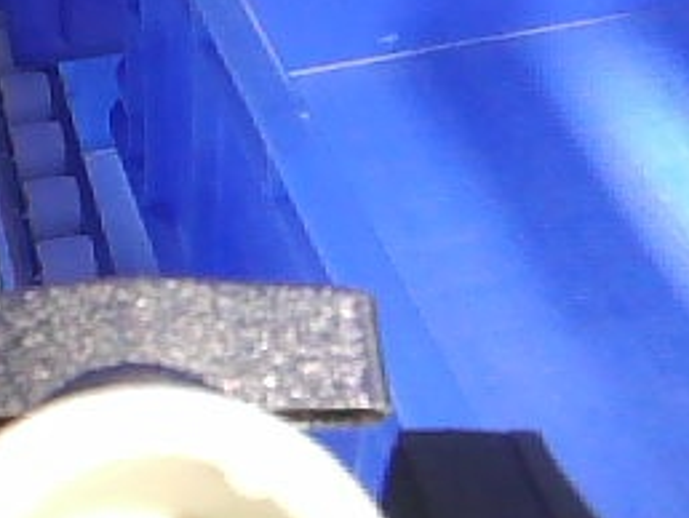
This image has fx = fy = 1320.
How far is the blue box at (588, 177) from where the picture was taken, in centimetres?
54.7 centimetres or so.

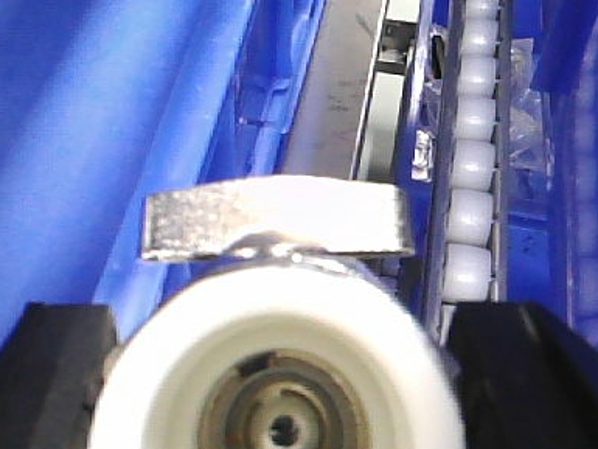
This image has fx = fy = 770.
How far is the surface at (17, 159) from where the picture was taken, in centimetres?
43.2 centimetres or so.

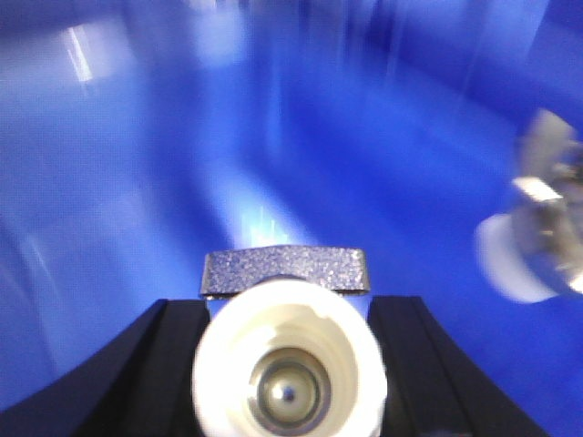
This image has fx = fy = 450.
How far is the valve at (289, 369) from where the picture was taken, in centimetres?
10.0 centimetres or so.

